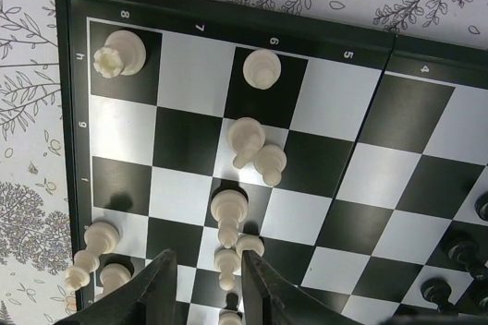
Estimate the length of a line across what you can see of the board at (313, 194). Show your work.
True size ≈ 21.3 cm
Edge pixels: (70, 194), (478, 194)
Apparent size = 478 - 70 = 408 px
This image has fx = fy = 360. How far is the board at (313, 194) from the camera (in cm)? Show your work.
Distance = focal length × true size / apparent size = 360 × 21.3 / 408 = 18.8 cm
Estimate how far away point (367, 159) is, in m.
0.175
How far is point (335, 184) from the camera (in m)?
0.183
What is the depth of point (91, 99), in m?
0.170
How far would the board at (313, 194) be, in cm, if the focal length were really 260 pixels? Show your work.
Distance = focal length × true size / apparent size = 260 × 21.3 / 408 = 13.6 cm
